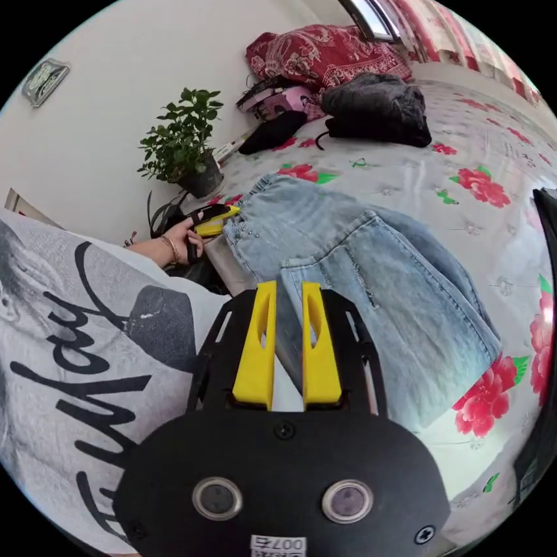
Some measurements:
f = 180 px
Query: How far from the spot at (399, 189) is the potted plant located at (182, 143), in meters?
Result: 0.710
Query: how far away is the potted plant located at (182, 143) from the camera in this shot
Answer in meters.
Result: 0.516
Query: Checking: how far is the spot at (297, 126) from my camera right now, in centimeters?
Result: 77.5
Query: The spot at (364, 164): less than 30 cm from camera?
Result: no
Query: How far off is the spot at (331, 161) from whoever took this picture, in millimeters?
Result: 507
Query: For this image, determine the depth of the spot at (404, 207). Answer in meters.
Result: 0.314
